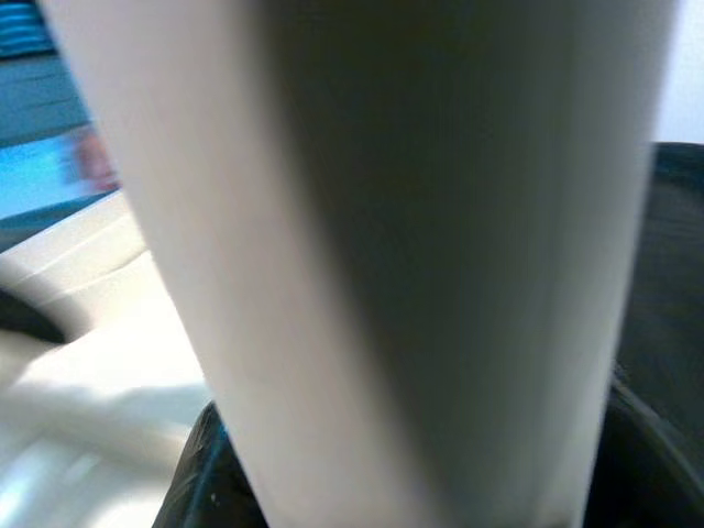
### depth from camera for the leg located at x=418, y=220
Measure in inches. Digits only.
1.8

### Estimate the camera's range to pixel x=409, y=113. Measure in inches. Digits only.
1.6

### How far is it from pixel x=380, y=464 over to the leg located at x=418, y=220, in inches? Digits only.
1.3

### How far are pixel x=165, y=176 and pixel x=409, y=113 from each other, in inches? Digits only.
1.1

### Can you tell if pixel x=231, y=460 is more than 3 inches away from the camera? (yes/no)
no

